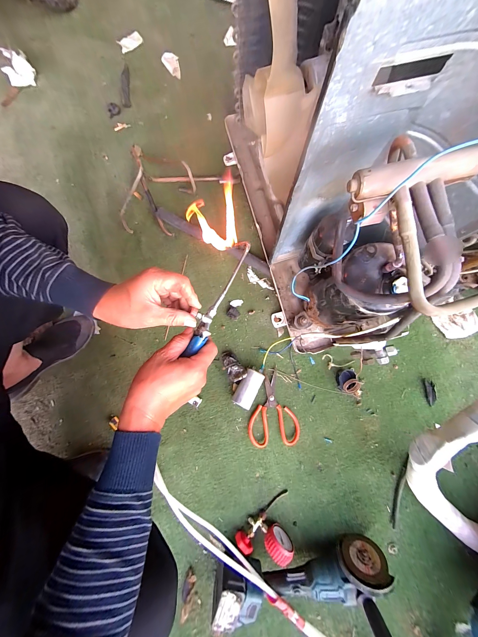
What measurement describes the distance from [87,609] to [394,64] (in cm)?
55.5

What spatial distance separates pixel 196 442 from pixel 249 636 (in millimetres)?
437

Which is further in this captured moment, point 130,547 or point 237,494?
point 237,494

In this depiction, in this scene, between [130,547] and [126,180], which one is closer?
[130,547]

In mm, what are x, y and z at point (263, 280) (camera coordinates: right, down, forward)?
(72, -113, 667)

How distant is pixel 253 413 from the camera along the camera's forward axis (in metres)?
0.57

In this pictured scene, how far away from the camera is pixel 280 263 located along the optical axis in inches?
25.32

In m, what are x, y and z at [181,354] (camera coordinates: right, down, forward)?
(-0.086, 0.054, 0.335)

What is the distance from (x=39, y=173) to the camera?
29.54 inches

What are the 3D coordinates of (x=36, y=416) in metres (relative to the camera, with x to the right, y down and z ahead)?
(-0.556, 0.268, 0.616)

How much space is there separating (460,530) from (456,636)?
24.8 centimetres

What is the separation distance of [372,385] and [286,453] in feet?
0.96

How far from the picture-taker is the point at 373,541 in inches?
20.51

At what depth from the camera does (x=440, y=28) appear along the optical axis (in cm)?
18.4

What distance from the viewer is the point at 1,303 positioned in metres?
0.44

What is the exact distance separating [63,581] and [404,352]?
2.523ft

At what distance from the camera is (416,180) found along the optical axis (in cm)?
21.8

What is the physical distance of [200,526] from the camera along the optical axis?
0.48m

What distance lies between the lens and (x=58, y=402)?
623mm

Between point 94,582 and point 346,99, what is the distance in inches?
20.43

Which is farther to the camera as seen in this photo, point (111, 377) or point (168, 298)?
point (111, 377)

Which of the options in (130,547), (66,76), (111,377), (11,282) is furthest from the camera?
(66,76)

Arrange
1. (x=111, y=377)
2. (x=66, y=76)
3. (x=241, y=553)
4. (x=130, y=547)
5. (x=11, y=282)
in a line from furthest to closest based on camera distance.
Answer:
(x=66, y=76), (x=111, y=377), (x=241, y=553), (x=11, y=282), (x=130, y=547)
